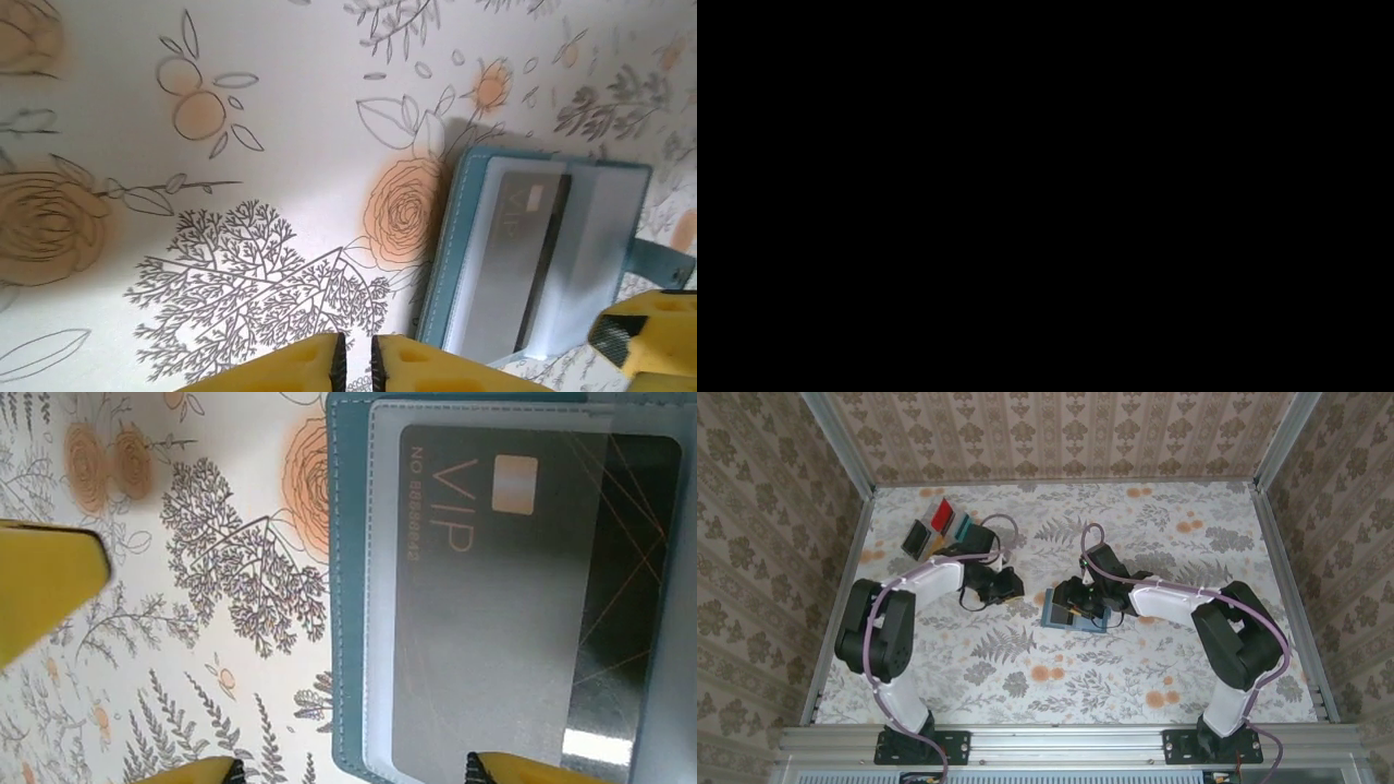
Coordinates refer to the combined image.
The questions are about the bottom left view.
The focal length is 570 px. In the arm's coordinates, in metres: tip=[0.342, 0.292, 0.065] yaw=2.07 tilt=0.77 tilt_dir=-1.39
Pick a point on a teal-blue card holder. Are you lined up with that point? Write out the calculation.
Teal-blue card holder: at (348, 578)
Spot straight below the gripper: (484, 695)
Gap right in the image ≈ -0.038 m
Gap up in the image ≈ 0.020 m
Image right, in the arm's axes = (cos(yaw), sin(yaw)) = (cos(2.07), sin(2.07)) = (-0.479, 0.878)
Image up, in the arm's axes = (-sin(yaw), cos(yaw)) = (-0.878, -0.479)
Move = gap right × image right + gap up × image up = -0.038 × (-0.479, 0.878) + 0.020 × (-0.878, -0.479) = (0.001, -0.043) m
New position = tip + move = (0.342, 0.292) + (0.001, -0.043) = (0.343, 0.249) m
Distance to move = √(0.001² + (-0.043)²) = 0.043 m
Lined up (within 0.02 m)? 0.043 ≥ 0.02, so no
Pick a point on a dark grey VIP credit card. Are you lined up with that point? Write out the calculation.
Dark grey VIP credit card: at (521, 608)
Spot straight below the gripper: (484, 695)
Gap right in the image ≈ 0.007 m
Gap up in the image ≈ 0.021 m
Image right, in the arm's axes = (cos(yaw), sin(yaw)) = (cos(2.07), sin(2.07)) = (-0.479, 0.878)
Image up, in the arm's axes = (-sin(yaw), cos(yaw)) = (-0.878, -0.479)
Move = gap right × image right + gap up × image up = 0.007 × (-0.479, 0.878) + 0.021 × (-0.878, -0.479) = (-0.022, -0.004) m
New position = tip + move = (0.342, 0.292) + (-0.022, -0.004) = (0.320, 0.288) m
Distance to move = √((-0.022)² + (-0.004)²) = 0.022 m
Lined up (within 0.02 m)? 0.022 ≥ 0.02, so no
